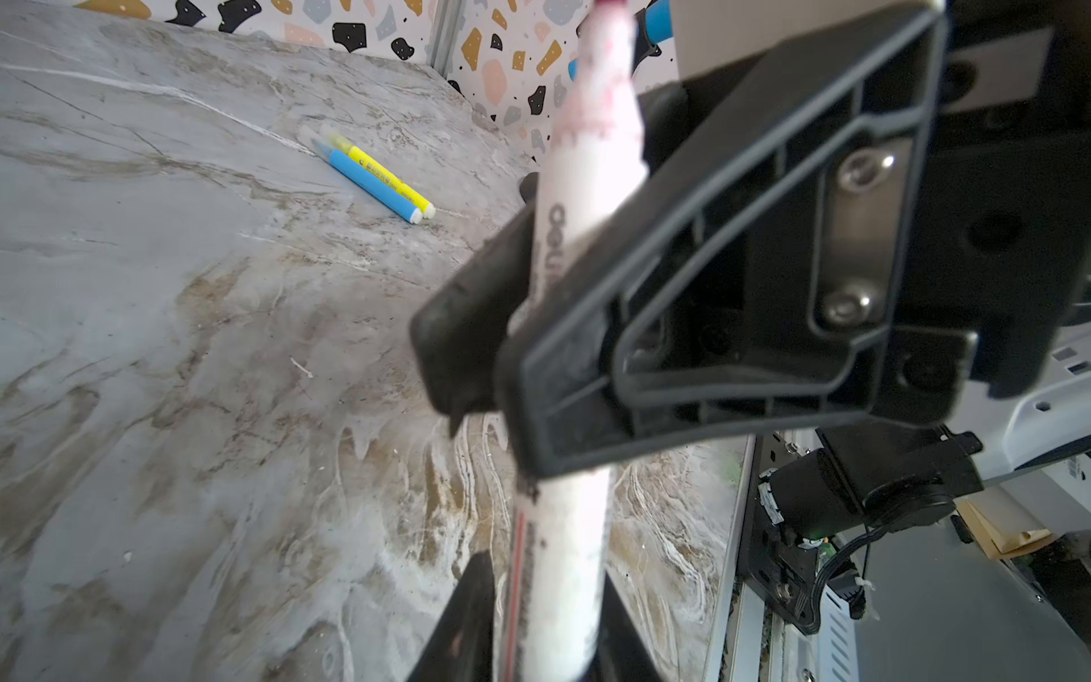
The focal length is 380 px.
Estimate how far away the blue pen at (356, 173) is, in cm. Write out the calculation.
Actual span ≈ 14.2 cm
Opposite edges: (299, 131), (421, 220)
Span in the image = √((421 - 299)² + (220 - 131)²) = 151 px
Depth = focal length · actual span / span in the image = 380 · 14.2 / 151 = 35.7 cm
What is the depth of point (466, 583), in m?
0.08
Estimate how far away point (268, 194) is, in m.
0.31
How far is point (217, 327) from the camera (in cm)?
23.0
